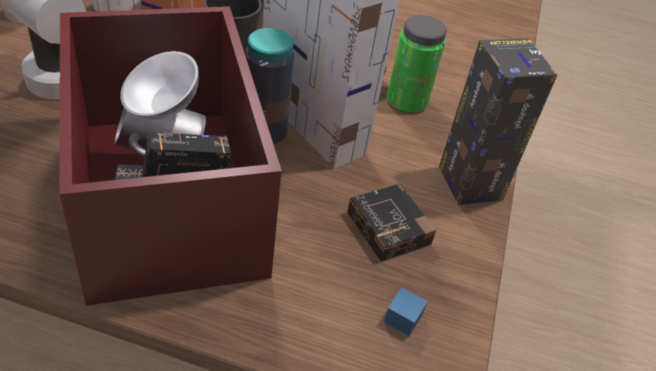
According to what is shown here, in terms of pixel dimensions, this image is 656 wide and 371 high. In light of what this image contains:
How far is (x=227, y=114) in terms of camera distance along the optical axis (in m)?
0.887

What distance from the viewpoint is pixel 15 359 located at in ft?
4.359

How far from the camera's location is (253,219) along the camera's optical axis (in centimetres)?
68.1

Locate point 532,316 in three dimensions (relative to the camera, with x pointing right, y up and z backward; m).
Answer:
(0.474, -0.304, -1.551)

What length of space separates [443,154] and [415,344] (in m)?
0.291

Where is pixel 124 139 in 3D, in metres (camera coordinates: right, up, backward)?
(-0.235, 0.053, -0.776)

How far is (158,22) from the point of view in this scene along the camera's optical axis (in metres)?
0.818

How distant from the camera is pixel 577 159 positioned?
1.975 meters

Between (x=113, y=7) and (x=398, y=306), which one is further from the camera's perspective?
(x=113, y=7)

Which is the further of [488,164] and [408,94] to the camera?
[408,94]

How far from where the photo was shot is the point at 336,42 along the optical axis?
0.792m

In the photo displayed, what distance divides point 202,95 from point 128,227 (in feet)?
1.043

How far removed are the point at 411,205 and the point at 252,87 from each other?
0.818 feet

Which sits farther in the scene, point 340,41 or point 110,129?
point 110,129

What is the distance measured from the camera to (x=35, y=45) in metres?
0.896

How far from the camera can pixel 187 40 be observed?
84.7 cm

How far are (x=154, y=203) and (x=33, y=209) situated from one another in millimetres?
247
